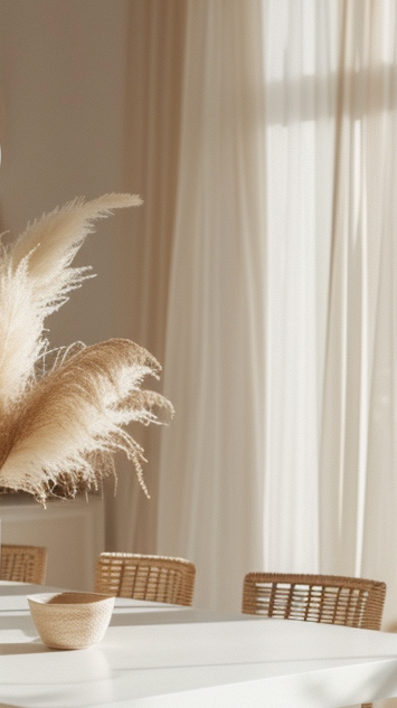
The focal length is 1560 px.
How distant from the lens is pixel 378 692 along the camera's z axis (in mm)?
2624

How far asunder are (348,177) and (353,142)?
0.37 ft

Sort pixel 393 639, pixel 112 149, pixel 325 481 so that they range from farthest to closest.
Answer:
pixel 112 149
pixel 325 481
pixel 393 639

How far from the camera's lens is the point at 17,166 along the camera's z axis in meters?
6.52

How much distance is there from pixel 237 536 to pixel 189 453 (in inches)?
13.9

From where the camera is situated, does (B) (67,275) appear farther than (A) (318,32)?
No

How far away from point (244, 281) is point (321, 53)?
79cm

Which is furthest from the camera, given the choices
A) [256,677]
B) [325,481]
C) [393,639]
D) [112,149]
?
[112,149]

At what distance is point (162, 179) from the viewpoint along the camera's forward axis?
572 centimetres

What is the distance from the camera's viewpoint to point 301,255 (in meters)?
5.34

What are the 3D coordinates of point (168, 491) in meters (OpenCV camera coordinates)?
(-0.11, 0.50, 5.65)

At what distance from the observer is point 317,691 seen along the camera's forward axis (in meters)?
2.53

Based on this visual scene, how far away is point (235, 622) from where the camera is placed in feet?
10.2

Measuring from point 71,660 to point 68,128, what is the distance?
395cm

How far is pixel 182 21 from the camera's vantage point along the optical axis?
566 cm

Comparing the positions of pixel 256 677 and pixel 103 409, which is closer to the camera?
pixel 256 677

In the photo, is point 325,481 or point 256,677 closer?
point 256,677

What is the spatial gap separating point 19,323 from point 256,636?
0.74 metres

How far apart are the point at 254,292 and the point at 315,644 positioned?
2.70 m

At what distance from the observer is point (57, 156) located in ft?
20.9

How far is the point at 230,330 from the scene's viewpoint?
5.48 metres

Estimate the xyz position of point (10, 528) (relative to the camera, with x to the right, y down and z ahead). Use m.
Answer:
(-0.69, 0.64, 5.68)

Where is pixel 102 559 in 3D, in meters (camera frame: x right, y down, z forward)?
(-0.25, 0.53, 3.98)
